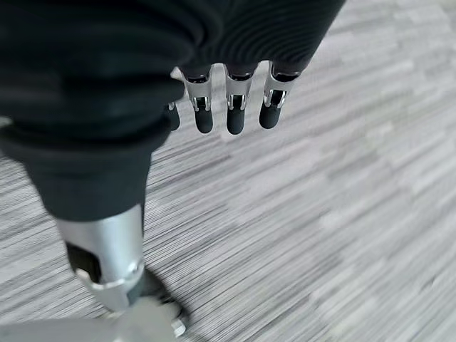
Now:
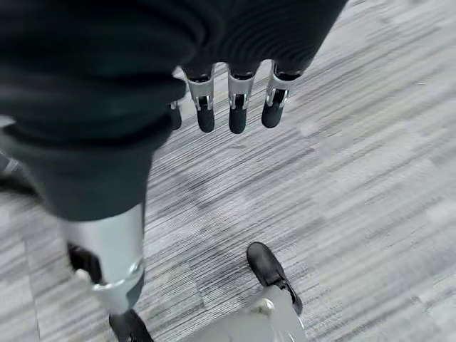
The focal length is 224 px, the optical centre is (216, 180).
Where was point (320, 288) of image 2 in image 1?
[227, 296]
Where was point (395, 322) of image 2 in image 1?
[288, 322]
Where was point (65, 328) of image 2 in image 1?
out of view
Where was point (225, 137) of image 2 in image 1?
hidden
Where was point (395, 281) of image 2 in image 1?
[290, 284]
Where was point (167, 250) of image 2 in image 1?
[52, 264]
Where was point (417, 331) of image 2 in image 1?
[304, 329]
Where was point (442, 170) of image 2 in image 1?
[336, 185]
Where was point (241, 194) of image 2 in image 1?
[154, 198]
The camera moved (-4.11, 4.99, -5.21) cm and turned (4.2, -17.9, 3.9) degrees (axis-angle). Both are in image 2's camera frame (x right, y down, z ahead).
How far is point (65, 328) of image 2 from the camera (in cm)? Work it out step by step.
Match in image 1: out of view, so can't triangulate
Depth by eye ≈ 57.0 cm
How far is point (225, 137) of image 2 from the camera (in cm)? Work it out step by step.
Match in image 1: hidden, so can't triangulate
Depth by eye ≈ 68.1 cm
